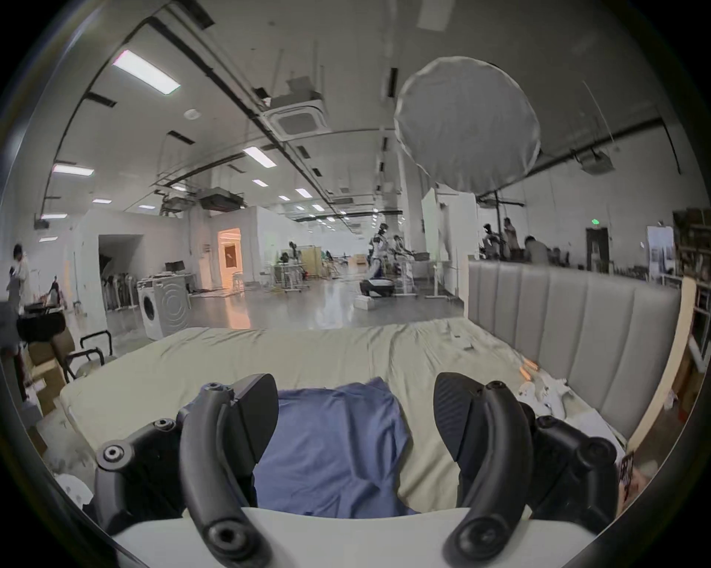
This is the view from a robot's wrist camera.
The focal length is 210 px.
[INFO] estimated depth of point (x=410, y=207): 5.86 m.
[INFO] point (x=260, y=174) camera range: 6.81 m.
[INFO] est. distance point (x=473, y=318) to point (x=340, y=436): 0.96 m.
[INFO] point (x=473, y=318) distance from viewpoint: 1.06 m.
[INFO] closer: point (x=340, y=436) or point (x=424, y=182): Point (x=340, y=436).
